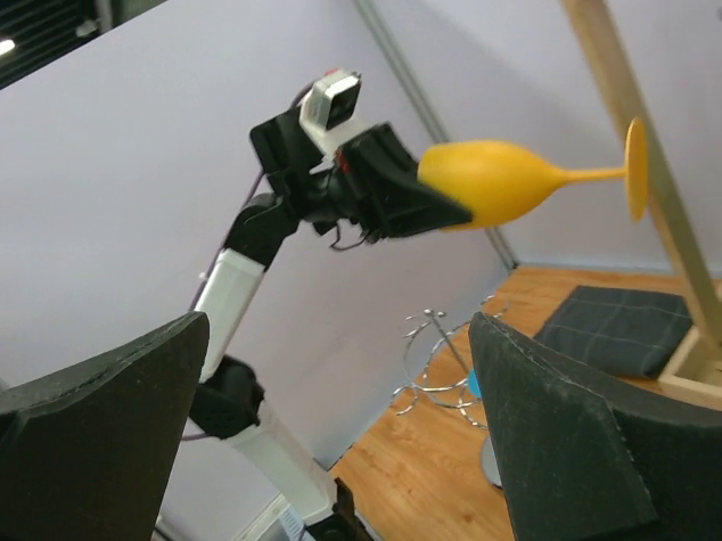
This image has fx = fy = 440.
1. what is distance of the point at (310, 499) to the camera
63.2 cm.
2. How far is the point at (310, 499) located from the point at (295, 189)?
44.4 cm.
3. Judging by depth only, is the point at (236, 58) nearer to the viewer than the point at (357, 341)? Write 1 for yes and 0 for no.
1
4. Depth ordering question: the point at (657, 332) in front of the point at (295, 189) relative to the camera? Write 1 for yes and 0 for no.
0
5. Does the point at (416, 358) lie farther from the camera than the point at (177, 78)? Write 1 for yes and 0 for no.
1
6. Let me check the distance from the point at (357, 341) to the point at (236, 58).
65.7 cm.
7. What's the as-the-crow-flies distance from the point at (416, 358) to the point at (657, 332)?
53.7 cm.
